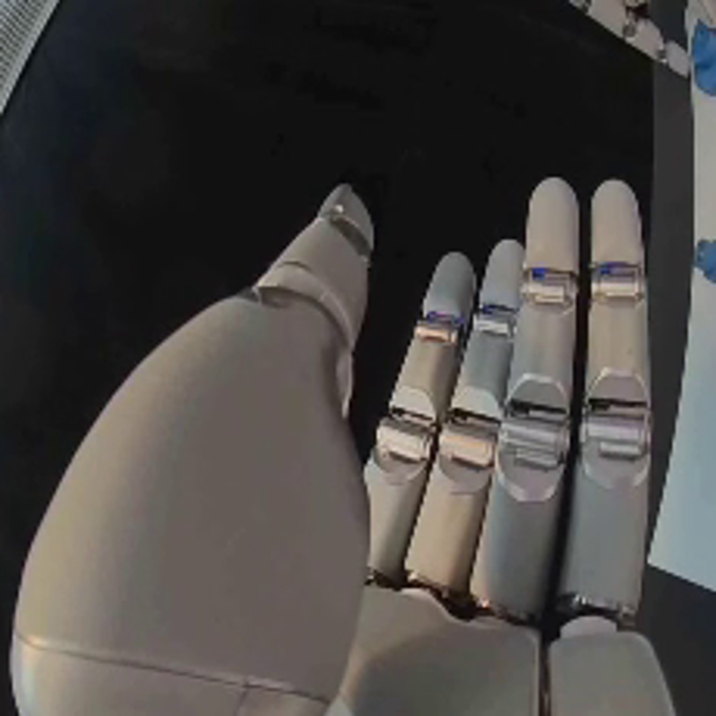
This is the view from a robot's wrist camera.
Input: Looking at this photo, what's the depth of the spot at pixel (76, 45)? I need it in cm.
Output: ~84.6 centimeters.
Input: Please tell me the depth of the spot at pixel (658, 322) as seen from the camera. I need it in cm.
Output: ~30.4 centimeters.
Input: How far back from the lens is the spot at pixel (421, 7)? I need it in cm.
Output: ~73.3 centimeters.
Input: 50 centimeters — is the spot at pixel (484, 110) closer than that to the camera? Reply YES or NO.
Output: NO.
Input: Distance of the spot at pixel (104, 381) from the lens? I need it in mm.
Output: ~685 millimeters.
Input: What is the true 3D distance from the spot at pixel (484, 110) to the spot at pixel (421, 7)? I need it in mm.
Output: ~239 millimeters.
